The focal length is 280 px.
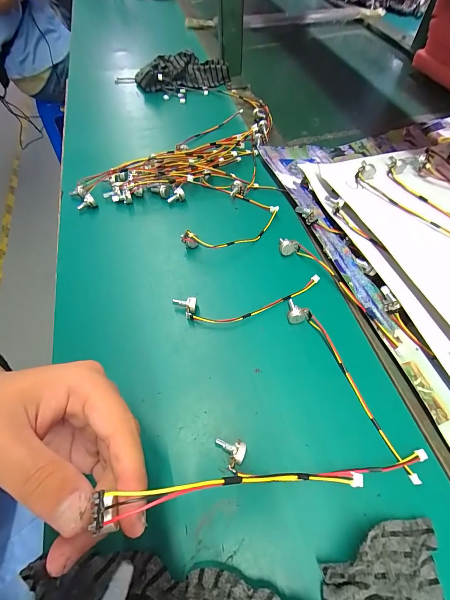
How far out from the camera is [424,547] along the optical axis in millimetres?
190

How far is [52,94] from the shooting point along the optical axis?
1254mm

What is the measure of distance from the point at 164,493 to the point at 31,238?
76.92 inches

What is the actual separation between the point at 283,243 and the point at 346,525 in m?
0.261

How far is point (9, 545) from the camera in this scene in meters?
0.256

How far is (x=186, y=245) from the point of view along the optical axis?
340mm

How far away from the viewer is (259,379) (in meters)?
0.261

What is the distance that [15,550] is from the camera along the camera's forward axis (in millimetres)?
257

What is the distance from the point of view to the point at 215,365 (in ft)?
0.869

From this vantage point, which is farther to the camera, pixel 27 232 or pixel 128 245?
pixel 27 232

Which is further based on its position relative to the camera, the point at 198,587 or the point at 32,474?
the point at 198,587

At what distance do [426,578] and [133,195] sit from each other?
0.461 meters

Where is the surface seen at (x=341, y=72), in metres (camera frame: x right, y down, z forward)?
(0.312, -0.608, 0.749)

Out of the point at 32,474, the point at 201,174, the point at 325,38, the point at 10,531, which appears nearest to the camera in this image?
the point at 32,474

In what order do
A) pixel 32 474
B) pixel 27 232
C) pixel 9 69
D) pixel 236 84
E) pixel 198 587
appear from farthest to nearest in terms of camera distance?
pixel 27 232
pixel 9 69
pixel 236 84
pixel 198 587
pixel 32 474

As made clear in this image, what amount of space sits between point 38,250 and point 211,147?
168.0 centimetres

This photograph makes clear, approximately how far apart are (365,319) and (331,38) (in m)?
0.950

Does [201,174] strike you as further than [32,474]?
Yes

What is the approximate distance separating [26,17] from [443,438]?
63.30 inches

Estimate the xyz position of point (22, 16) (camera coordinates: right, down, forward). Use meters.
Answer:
(-0.718, -1.005, 0.996)

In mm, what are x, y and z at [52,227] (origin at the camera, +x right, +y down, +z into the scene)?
(-1011, -422, 1644)

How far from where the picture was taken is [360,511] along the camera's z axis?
20.9 centimetres

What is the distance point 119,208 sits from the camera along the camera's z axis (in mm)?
385
